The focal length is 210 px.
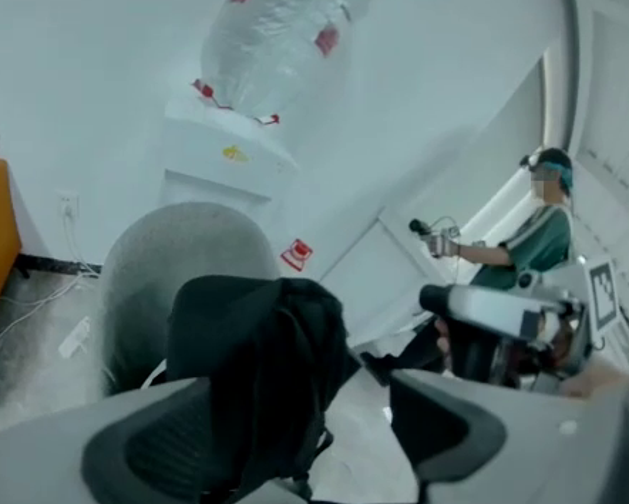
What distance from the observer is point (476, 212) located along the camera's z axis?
2323 mm

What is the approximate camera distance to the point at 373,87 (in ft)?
2.318

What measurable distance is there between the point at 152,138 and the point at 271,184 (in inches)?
16.59

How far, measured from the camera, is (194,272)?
0.925 ft

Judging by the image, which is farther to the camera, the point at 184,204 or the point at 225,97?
the point at 225,97

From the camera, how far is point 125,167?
51.9 centimetres

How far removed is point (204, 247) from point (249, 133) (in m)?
0.281

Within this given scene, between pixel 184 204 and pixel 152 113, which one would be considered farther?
pixel 152 113

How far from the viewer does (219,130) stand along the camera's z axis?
35.5 cm

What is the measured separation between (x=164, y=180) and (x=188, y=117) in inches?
5.22

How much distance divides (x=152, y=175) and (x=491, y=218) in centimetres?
368.2

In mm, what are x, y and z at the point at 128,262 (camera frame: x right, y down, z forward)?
(-205, 8, 189)

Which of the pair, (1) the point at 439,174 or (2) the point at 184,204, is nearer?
(2) the point at 184,204

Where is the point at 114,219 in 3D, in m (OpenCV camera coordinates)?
(-0.721, -0.136, 0.597)

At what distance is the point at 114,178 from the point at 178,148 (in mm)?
433

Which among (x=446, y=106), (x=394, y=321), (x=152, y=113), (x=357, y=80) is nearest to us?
(x=152, y=113)

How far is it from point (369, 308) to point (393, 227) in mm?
494

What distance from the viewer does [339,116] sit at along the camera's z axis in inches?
29.18

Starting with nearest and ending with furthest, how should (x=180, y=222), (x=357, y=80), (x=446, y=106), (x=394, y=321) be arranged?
(x=180, y=222) → (x=357, y=80) → (x=446, y=106) → (x=394, y=321)

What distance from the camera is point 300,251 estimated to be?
1.007 meters

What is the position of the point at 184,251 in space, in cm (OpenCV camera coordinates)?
(-17.7, -0.4, 26.2)

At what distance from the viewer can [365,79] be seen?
2.200 ft

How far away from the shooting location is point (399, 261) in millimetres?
1145
